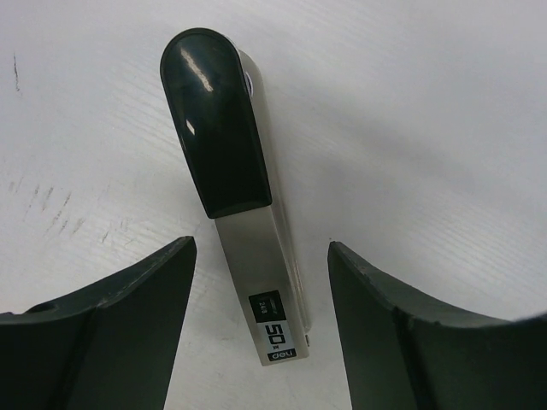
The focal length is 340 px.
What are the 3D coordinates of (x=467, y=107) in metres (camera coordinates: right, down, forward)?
(0.099, -0.051, 0.168)

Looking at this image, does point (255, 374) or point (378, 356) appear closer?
point (378, 356)

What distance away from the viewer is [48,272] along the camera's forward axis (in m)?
0.185

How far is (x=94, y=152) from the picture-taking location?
17.3 centimetres

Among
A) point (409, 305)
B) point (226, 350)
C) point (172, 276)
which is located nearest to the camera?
point (409, 305)

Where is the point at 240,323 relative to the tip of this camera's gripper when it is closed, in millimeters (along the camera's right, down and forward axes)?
(-13, 48, 40)

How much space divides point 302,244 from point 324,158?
4.7 cm

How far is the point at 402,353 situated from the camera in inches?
2.51

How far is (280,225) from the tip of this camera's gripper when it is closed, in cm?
2.7

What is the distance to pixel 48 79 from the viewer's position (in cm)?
16.7

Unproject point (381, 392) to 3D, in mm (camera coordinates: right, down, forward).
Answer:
(25, 43, 77)

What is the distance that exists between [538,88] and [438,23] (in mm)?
60

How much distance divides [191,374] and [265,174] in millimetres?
139

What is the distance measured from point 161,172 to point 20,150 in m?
0.075

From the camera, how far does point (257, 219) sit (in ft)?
0.424

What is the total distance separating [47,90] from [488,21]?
8.68 inches

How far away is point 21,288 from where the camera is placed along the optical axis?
0.612 ft

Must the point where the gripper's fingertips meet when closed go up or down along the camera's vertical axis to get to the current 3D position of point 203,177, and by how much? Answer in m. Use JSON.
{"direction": "up", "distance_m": 0.028}

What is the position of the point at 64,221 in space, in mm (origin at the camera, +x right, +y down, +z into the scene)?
(-112, 7, 180)

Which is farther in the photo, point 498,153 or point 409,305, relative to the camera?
point 498,153

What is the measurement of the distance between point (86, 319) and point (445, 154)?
0.172m

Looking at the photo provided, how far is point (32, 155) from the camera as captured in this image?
0.174m

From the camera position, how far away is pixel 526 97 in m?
0.167

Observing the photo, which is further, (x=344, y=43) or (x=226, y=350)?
(x=226, y=350)

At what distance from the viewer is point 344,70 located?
16.5 centimetres

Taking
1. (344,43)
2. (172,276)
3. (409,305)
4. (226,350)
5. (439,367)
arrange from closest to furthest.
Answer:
1. (439,367)
2. (409,305)
3. (172,276)
4. (344,43)
5. (226,350)

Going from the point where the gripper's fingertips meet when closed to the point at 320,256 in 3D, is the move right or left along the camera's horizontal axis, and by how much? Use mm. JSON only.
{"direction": "right", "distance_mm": 31}
